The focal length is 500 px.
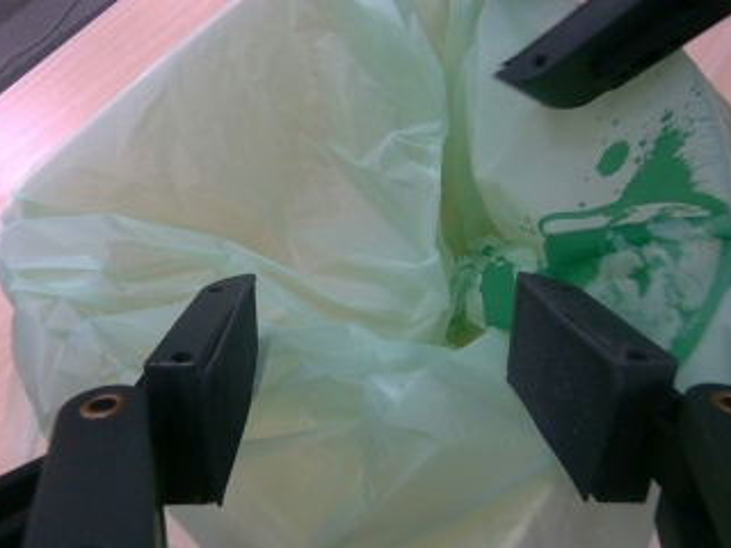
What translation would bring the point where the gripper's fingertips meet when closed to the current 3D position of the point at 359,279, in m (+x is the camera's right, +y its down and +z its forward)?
(-0.006, -0.006, 0.048)

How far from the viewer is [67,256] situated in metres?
0.118

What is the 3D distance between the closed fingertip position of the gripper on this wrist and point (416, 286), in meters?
0.043

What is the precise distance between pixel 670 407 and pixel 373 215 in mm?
111

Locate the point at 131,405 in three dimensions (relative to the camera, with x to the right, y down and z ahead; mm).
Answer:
(-31, 17, 63)

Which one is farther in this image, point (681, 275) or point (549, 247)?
point (549, 247)

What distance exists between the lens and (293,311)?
0.143 metres

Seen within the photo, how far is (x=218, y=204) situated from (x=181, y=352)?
0.096 meters

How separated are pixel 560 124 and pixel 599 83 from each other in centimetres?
1.6

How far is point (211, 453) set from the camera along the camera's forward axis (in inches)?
2.84

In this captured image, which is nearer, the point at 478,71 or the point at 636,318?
the point at 636,318

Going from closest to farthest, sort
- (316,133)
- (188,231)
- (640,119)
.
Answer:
(640,119) → (188,231) → (316,133)

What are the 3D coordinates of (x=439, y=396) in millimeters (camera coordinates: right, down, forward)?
(15, 24, 99)

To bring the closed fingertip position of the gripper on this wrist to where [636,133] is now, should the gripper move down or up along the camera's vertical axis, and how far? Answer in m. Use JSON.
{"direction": "up", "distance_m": 0.036}

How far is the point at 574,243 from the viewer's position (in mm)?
104

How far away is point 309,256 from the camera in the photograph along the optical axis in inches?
6.49

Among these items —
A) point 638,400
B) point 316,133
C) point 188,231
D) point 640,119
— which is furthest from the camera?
point 316,133

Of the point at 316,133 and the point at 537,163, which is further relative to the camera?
the point at 316,133

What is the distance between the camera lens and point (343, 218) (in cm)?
16.8

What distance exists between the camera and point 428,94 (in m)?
0.171

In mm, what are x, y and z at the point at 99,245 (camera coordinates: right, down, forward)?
(-69, -7, 125)

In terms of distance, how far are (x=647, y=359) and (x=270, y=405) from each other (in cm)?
7.6

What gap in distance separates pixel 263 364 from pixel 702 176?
97 millimetres

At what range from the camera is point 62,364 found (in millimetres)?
94

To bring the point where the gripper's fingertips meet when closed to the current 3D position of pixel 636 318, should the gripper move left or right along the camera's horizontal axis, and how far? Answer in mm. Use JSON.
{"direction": "right", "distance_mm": 43}

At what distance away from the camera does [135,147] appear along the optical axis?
143 millimetres

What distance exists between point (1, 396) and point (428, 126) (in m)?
0.266
